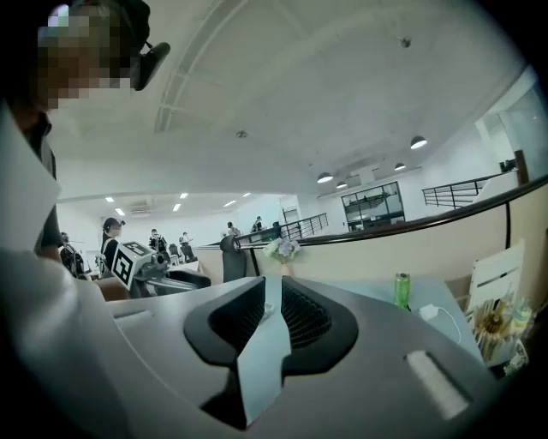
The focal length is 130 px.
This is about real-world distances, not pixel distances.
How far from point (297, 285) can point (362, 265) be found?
0.715 metres

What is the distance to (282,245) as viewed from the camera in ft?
2.650

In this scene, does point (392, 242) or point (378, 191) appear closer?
point (392, 242)

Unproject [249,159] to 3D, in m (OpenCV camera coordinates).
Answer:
(-0.679, -1.479, 3.308)

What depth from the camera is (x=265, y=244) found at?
3.557 ft

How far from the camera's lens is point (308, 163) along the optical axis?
4.703 metres

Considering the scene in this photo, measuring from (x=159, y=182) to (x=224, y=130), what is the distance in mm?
1736

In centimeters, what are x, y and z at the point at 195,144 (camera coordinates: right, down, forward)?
(-169.1, -147.7, 230.8)

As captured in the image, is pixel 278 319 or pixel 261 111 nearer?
pixel 278 319

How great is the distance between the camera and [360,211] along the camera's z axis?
235.02 inches

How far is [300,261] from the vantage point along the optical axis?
2.735ft

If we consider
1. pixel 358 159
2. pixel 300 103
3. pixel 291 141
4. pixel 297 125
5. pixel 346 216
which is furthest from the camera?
pixel 346 216

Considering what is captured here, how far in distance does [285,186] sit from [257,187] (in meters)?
1.305

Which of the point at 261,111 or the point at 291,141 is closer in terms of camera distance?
the point at 261,111

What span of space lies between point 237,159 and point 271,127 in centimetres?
115.0

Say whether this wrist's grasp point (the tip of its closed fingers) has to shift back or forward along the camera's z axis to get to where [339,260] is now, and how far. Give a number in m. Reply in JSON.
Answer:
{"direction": "forward", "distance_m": 0.563}

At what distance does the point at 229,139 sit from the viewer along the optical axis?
281.6 centimetres

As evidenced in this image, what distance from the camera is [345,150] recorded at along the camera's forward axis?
415.5 cm

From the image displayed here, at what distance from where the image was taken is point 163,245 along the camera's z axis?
3.003 metres

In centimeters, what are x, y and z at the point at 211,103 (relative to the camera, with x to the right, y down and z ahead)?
(-115.4, -200.1, 176.5)

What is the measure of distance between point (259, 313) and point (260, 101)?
299.9cm

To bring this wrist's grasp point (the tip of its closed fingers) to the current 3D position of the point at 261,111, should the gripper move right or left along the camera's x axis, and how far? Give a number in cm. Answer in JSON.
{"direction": "left", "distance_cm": 26.4}

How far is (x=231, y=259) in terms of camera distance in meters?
1.160

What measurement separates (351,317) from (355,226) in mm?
7540

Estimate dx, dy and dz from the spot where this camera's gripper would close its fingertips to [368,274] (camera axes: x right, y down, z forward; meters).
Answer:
(0.515, 0.279, 0.458)

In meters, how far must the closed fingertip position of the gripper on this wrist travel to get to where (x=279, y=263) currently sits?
0.909

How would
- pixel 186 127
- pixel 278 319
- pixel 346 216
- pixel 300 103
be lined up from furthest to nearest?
pixel 346 216 > pixel 300 103 > pixel 186 127 > pixel 278 319
